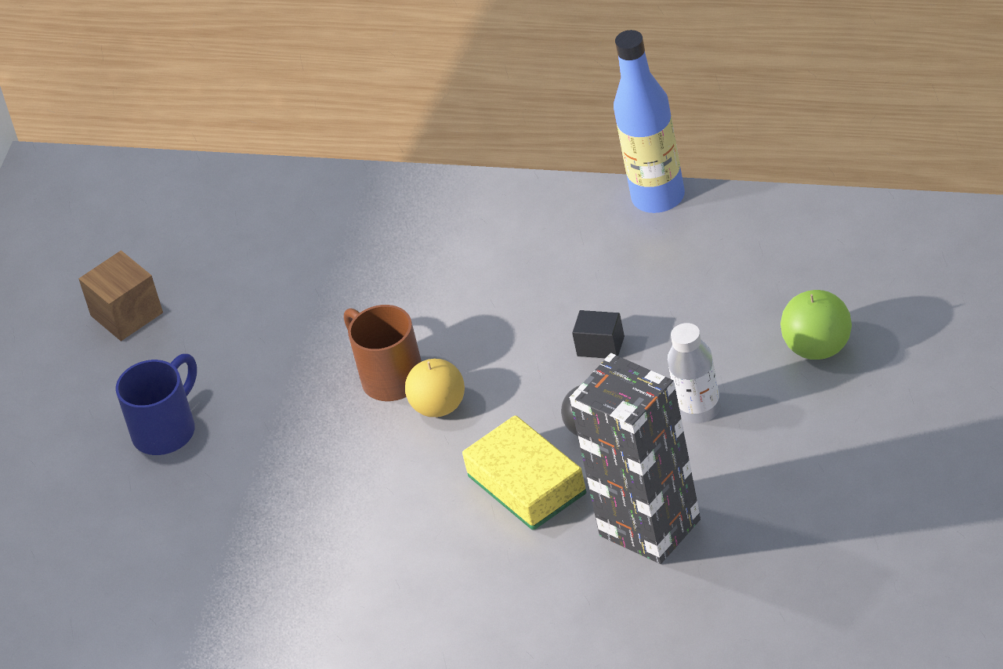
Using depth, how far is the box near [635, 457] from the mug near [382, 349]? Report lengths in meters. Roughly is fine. 0.4 metres
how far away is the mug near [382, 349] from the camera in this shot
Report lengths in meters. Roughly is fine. 4.5 metres
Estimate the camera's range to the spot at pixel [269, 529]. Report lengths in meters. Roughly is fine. 4.5 metres
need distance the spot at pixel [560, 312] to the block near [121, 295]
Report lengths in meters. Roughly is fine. 0.5 metres
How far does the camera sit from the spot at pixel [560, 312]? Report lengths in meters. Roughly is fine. 4.6 metres
